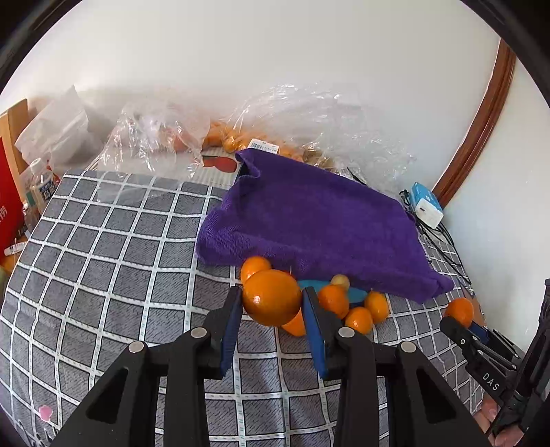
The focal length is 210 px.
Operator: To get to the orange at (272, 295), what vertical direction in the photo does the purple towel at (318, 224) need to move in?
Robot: Down.
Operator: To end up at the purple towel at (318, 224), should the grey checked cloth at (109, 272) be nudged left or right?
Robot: Right.
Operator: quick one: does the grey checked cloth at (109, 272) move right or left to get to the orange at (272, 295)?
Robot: Right.
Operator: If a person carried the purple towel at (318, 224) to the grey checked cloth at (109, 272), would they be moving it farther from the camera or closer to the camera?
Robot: Closer.
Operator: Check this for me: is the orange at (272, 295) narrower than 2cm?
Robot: No.
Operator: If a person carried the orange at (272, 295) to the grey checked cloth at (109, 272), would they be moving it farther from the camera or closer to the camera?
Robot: Farther.
